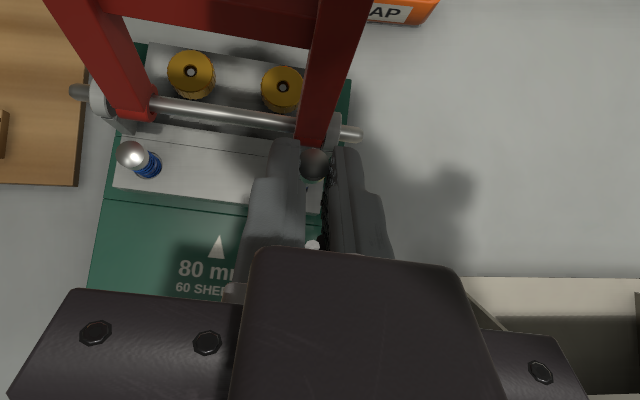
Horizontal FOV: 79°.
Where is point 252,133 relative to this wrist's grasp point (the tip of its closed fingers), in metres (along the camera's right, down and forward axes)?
(-0.037, -0.028, 0.077)

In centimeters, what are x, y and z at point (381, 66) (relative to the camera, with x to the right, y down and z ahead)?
(4.6, -10.1, 29.5)

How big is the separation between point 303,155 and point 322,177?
0.011m

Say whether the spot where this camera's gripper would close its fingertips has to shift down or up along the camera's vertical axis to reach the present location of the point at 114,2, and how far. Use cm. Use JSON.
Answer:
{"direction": "up", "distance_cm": 4.9}

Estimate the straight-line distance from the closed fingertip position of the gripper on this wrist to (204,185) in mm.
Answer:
82

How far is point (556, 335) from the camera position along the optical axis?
0.942ft

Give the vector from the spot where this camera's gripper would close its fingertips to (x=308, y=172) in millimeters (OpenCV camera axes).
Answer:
(-1, 1, -7)

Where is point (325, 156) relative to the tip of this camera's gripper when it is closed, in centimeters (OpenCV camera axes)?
(0.6, -0.6, -0.4)

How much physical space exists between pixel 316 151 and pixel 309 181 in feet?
0.039

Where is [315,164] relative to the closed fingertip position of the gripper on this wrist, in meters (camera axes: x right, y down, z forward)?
(0.002, -0.002, -0.007)

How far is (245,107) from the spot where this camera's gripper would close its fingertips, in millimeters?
99

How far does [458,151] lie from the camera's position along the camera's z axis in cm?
29.6

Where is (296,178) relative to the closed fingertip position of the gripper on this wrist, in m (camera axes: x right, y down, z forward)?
(-0.004, 0.004, -0.031)

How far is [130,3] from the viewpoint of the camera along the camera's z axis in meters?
0.120

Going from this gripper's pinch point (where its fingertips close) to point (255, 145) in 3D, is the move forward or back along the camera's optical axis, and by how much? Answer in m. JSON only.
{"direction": "forward", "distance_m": 0.062}

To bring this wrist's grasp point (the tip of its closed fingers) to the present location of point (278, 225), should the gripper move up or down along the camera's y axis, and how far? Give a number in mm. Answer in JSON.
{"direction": "down", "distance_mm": 18}

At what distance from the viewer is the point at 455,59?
0.304 meters

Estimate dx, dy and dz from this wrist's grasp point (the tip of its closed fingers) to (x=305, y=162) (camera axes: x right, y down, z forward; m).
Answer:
(-0.002, -0.003, -0.007)

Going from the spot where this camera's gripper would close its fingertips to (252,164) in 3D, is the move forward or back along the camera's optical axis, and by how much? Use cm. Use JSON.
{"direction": "forward", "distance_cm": 6.1}
